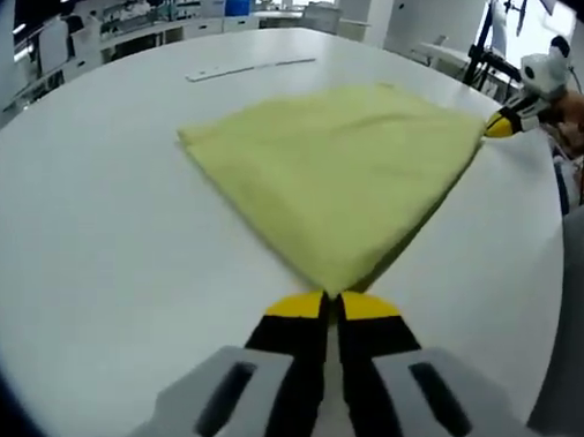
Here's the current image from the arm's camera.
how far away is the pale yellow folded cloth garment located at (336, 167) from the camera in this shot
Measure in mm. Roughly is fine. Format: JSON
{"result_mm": 203}
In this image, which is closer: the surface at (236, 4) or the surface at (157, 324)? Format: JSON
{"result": "surface at (157, 324)"}
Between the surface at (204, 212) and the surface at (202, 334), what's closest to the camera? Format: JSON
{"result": "surface at (202, 334)"}
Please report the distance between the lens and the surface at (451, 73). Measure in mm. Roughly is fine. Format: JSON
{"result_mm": 1667}
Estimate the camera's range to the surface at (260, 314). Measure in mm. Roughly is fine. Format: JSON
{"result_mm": 127}
